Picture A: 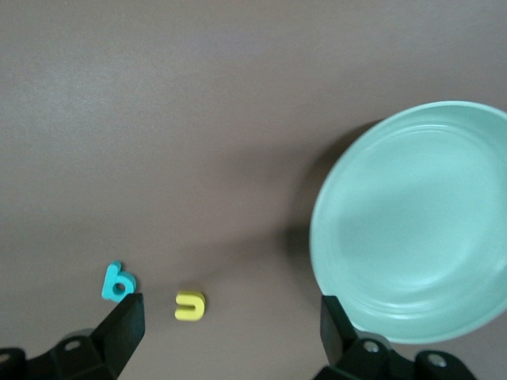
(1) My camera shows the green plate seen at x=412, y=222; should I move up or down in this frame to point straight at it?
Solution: To be aimed dead at the green plate seen at x=412, y=222, I should move in my camera view up.
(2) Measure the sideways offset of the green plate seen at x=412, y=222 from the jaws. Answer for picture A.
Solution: Taken left-right from the claw, the green plate seen at x=412, y=222 is located 145 mm right.
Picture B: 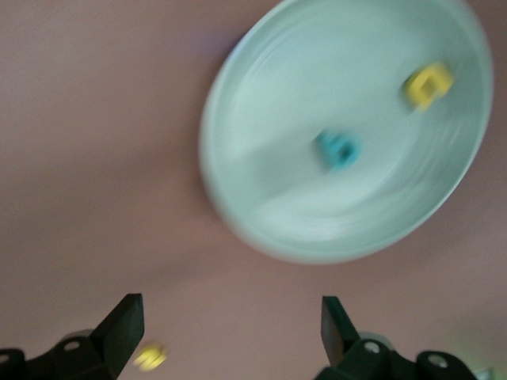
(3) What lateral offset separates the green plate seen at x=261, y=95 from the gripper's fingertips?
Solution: The sideways correction needed to align the end effector with the green plate seen at x=261, y=95 is 16 mm right.
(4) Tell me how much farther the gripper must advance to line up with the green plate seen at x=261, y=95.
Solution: Only counting the approach direction, the green plate seen at x=261, y=95 is forward of the fingertip plane by 59 mm.
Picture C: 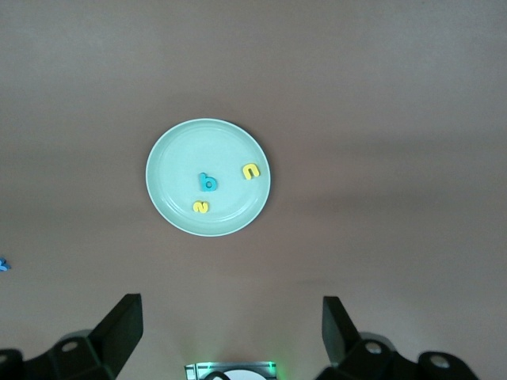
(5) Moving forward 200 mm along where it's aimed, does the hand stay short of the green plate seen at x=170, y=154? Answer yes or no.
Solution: yes
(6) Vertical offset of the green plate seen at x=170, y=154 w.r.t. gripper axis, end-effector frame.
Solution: In the tool frame, the up-or-down offset from the tool line to the green plate seen at x=170, y=154 is 80 mm up.
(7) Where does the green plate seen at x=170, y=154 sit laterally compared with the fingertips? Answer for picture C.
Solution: Seen from the wrist camera, the green plate seen at x=170, y=154 is offset from the fingertips by 123 mm left.
